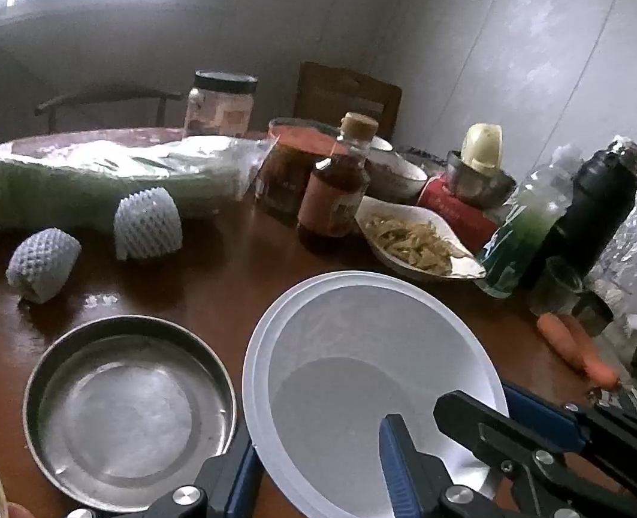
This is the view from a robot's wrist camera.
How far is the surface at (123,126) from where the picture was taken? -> 107.5 centimetres.
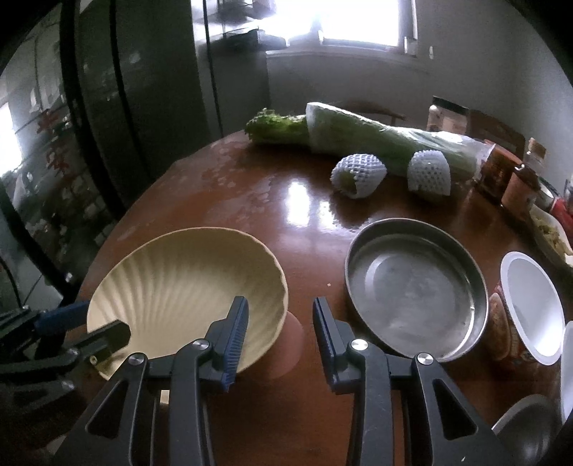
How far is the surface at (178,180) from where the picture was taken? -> 32.0 centimetres.
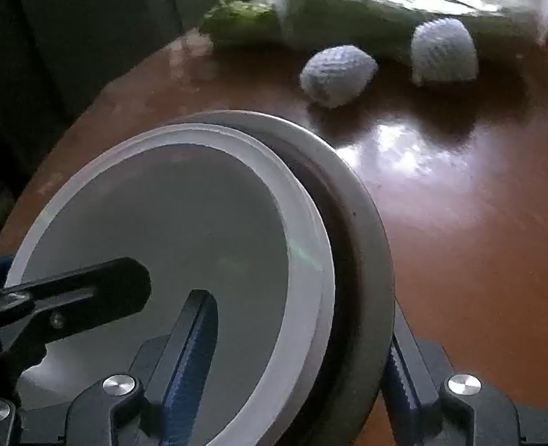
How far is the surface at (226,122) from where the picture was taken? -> 13.6 centimetres.
